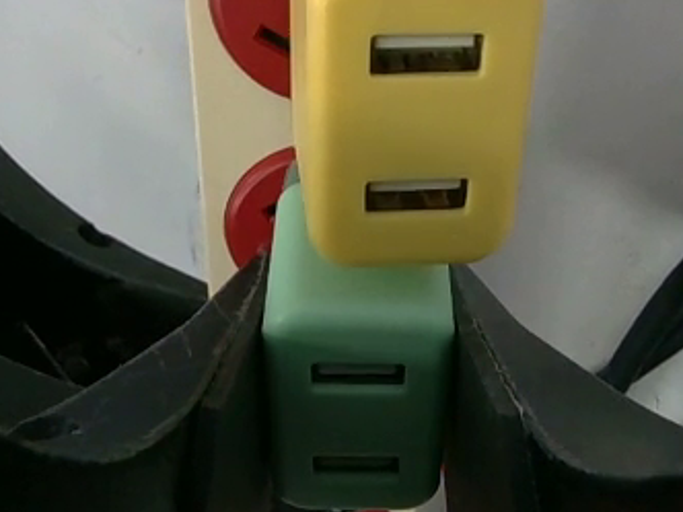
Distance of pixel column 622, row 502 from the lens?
Pixel column 622, row 502 is at a depth of 0.048 meters.
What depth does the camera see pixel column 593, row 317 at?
The distance from the camera to pixel column 593, row 317 is 0.209 meters.
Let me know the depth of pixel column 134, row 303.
Measured from the camera, pixel column 134, row 303 is 0.203 meters away.
